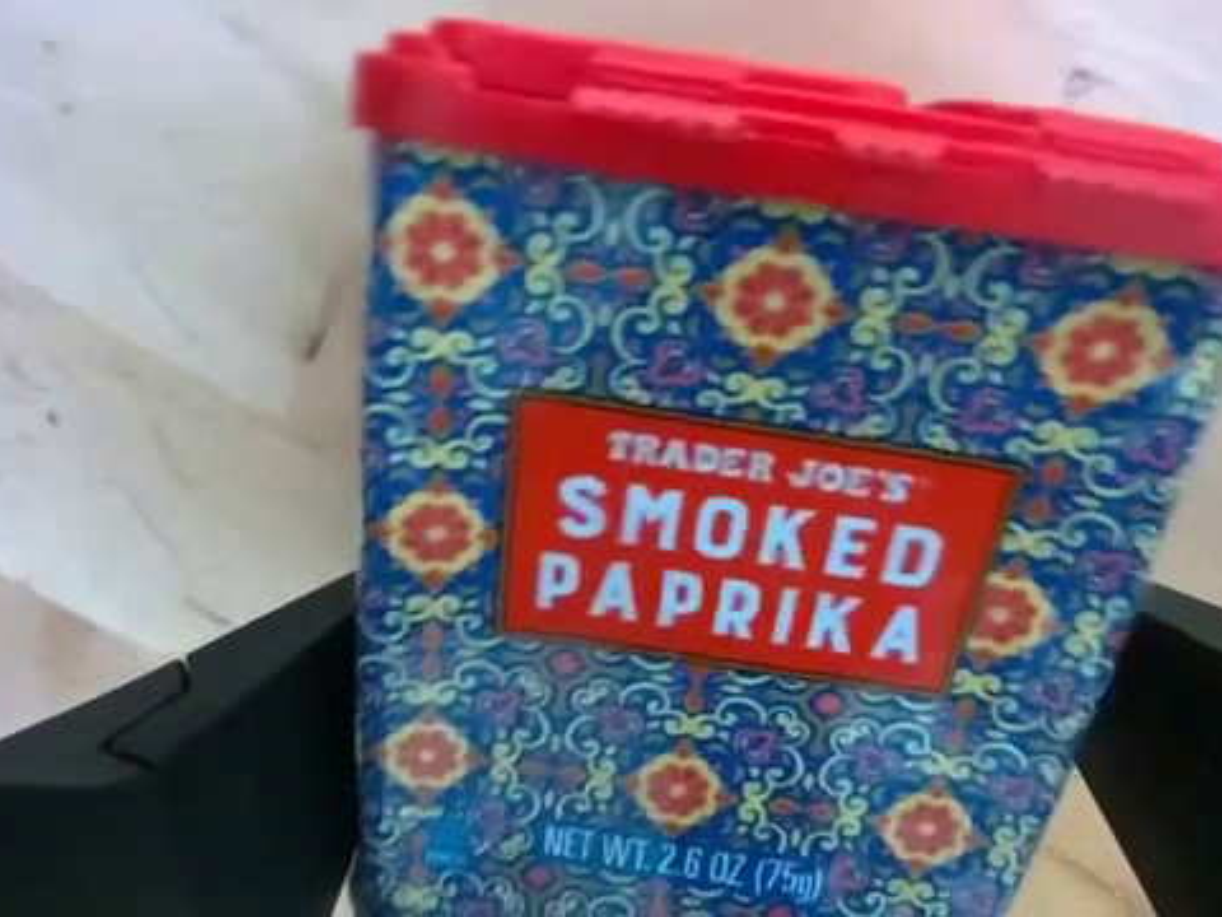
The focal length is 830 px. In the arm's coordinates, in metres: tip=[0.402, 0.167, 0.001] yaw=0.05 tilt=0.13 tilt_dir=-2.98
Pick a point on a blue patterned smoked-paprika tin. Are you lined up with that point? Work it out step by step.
Blue patterned smoked-paprika tin: at (795, 533)
Spot straight below the gripper: (741, 596)
Error right in the image ≈ 0.004 m
Error up in the image ≈ 0.029 m
Image right, in the arm's axes = (cos(yaw), sin(yaw)) = (cos(0.05), sin(0.05)) = (0.999, 0.050)
Image up, in the arm's axes = (-sin(yaw), cos(yaw)) = (-0.050, 0.999)
Move = error right * image right + error up * image up = 0.004 * (0.999, 0.050) + 0.029 * (-0.050, 0.999) = (0.003, 0.029) m
Target = tip + move = (0.402, 0.167) + (0.003, 0.029) = (0.405, 0.196) m
Length of the move = sqrt(0.003^2 + 0.029^2) = 0.029 m
Lined up (within 0.02 m)? 0.029 >= 0.02, so no
